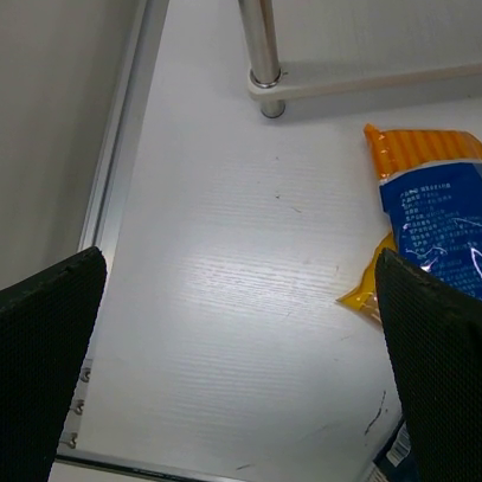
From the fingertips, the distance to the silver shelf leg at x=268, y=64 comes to 284 mm.
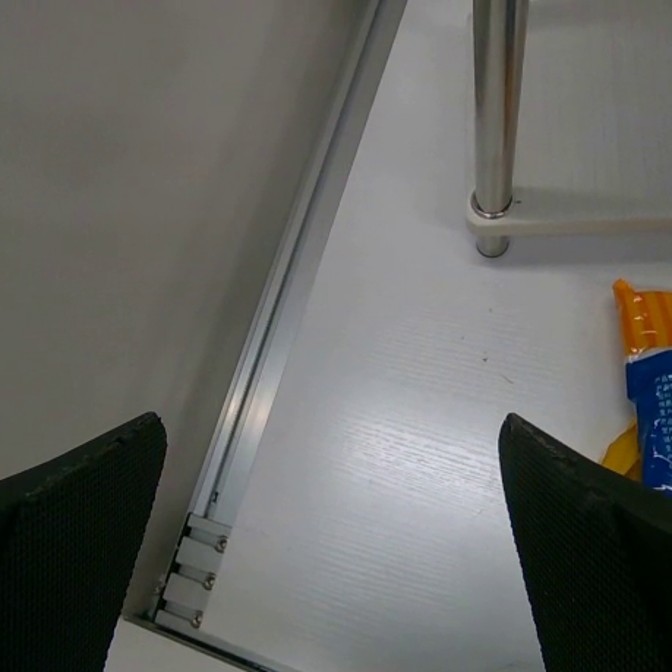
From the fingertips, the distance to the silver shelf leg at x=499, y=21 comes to 212 mm.
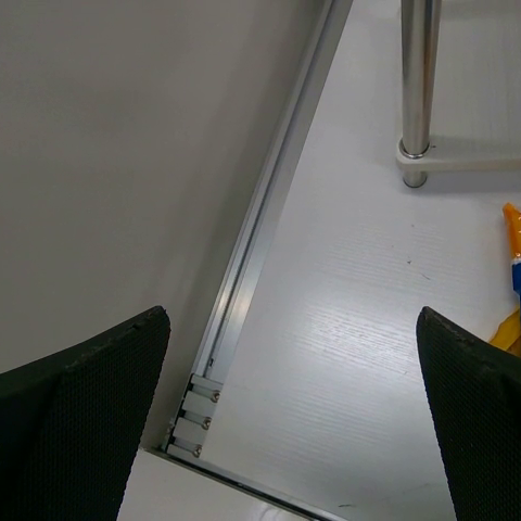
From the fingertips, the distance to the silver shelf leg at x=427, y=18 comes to 223 mm.
